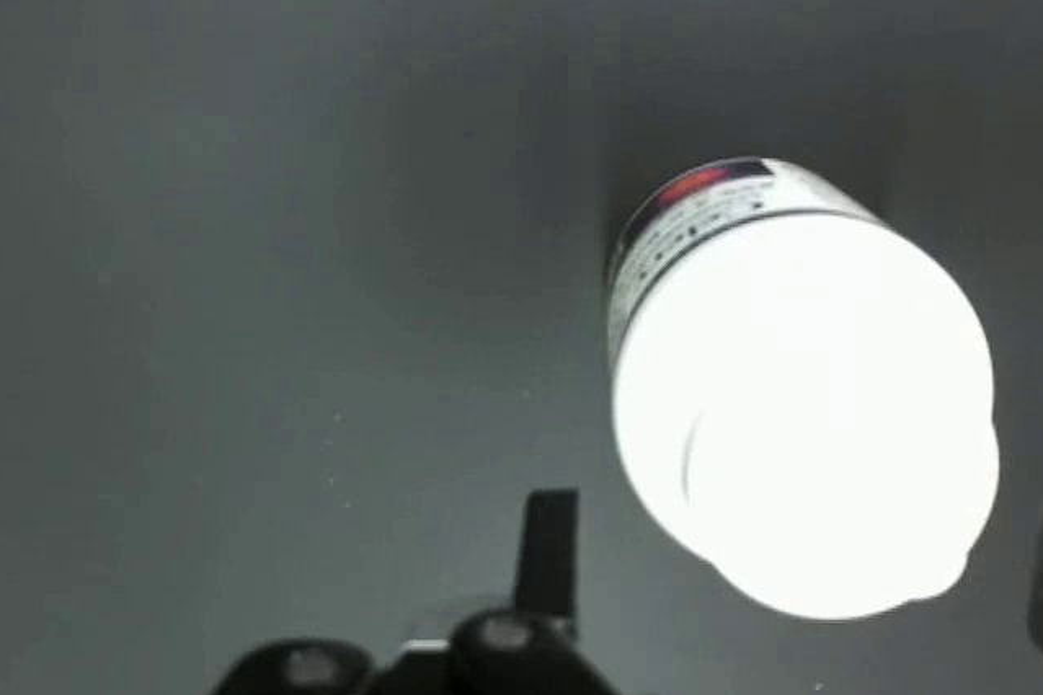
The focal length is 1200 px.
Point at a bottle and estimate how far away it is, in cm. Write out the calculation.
Location: (798, 369)
Edge pixels: (611, 399), (994, 378)
Size in the image = sqrt((994 - 611)**2 + (399 - 378)**2) = 384 px
Real size ~ 5.3 cm
Depth = focal length * real size / size in the image = 1200 * 5.3 / 384 = 16.6 cm
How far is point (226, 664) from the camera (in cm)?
27.3
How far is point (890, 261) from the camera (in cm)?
16.5
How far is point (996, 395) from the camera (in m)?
0.258
